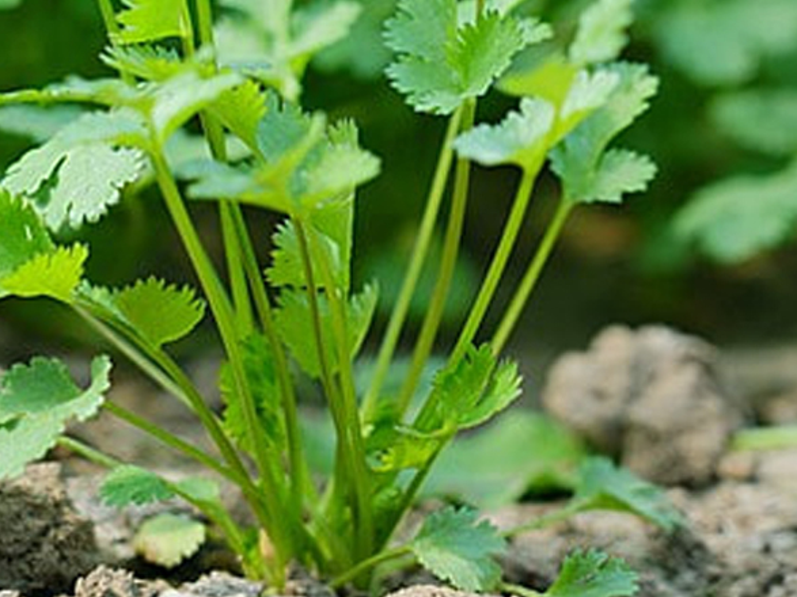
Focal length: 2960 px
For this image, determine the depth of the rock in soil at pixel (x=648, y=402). I'd estimate 69.8 centimeters.
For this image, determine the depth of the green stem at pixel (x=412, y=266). I'd estimate 64.1 centimeters.
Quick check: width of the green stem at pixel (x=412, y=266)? 0.3 centimeters
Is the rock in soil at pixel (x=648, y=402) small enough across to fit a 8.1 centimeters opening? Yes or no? yes
